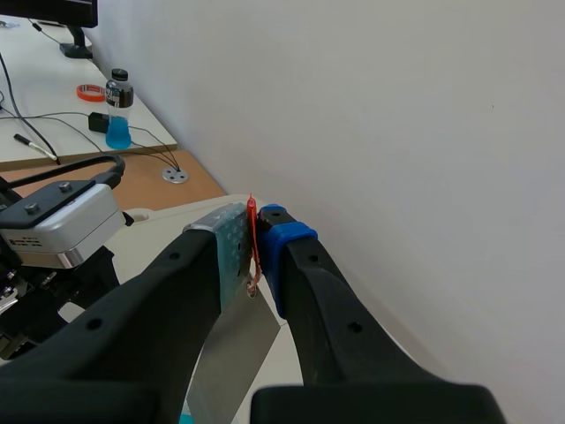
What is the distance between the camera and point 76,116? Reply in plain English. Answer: Relative to the camera, point 76,116 sits at a depth of 104.0 centimeters.
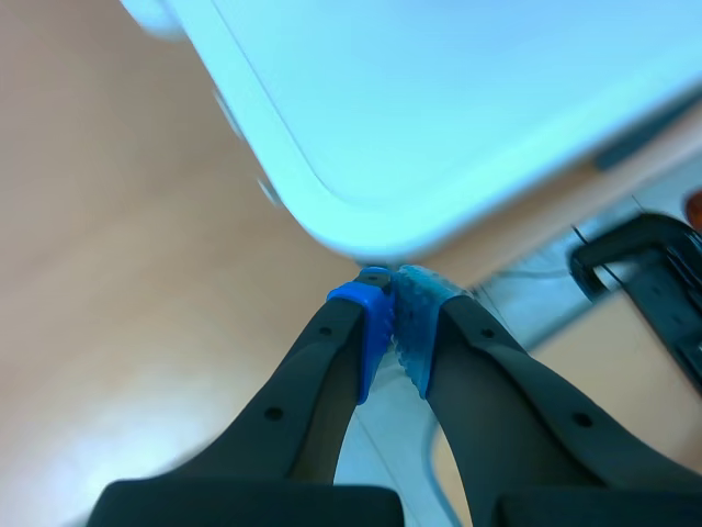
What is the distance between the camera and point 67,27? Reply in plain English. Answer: Relative to the camera, point 67,27 sits at a depth of 52.1 centimeters.
